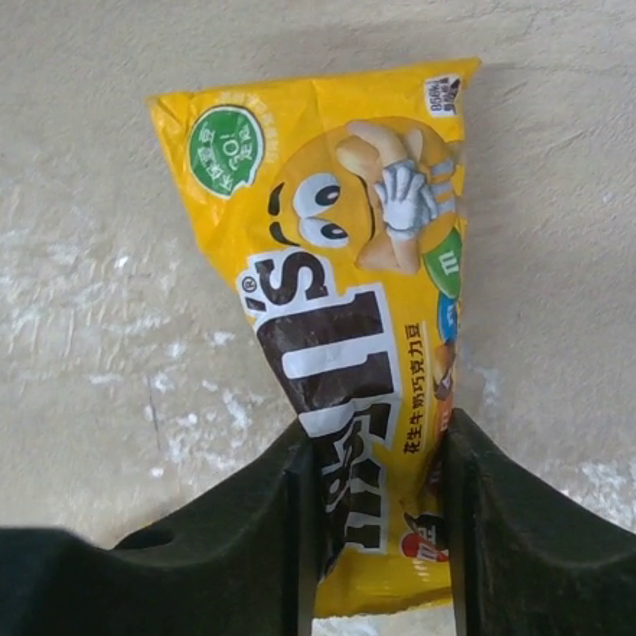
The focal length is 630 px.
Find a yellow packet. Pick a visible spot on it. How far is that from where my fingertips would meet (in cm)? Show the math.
Where the fingertips would meet: pixel (384, 420), depth ≈ 15.0 cm
Yellow packet: pixel (318, 159), depth ≈ 11.4 cm
Forward = object depth − fingertip depth = 11.4 − 15.0 = -3.6 cm
Right of the fingertips ≈ -1.2 cm
Down from the fingertips ≈ -5.1 cm
Distance = √(forward² + right² + down²) = √((-3.6)² + (-1.2)² + (-5.1)²) = 6.4 cm
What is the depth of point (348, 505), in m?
0.125
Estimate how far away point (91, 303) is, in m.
0.154
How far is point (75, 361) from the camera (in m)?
0.157
